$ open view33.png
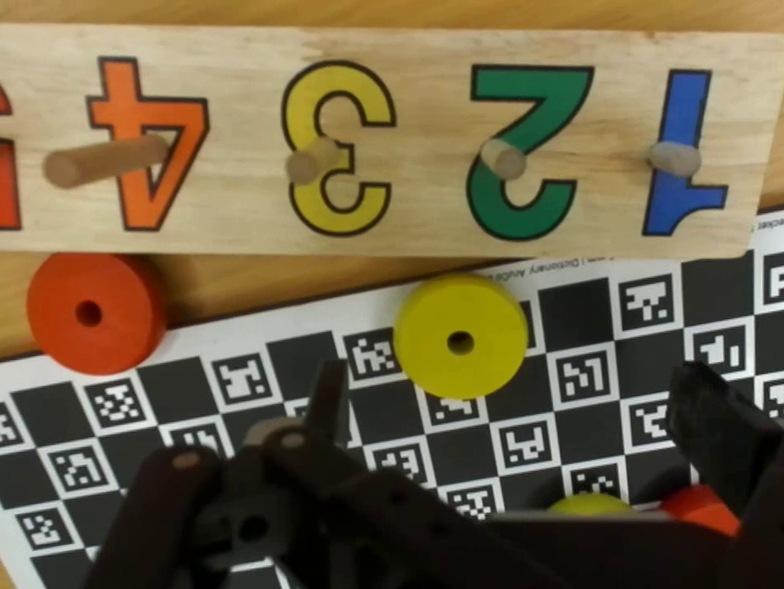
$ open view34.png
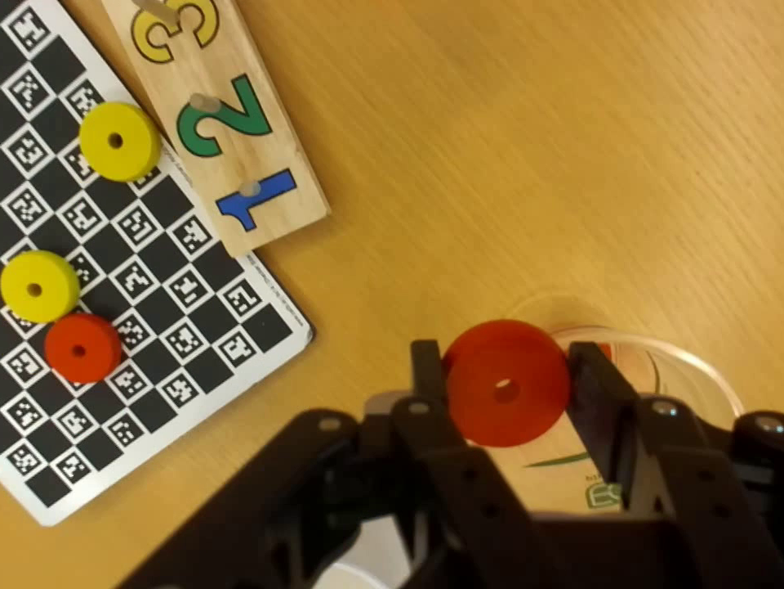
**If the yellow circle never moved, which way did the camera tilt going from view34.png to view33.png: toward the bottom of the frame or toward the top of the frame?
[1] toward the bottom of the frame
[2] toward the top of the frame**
2

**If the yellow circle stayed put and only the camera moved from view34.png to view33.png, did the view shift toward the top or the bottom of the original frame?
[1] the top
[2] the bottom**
1

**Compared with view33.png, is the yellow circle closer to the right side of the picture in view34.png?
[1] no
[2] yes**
1

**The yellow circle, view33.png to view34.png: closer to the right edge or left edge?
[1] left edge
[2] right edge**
1

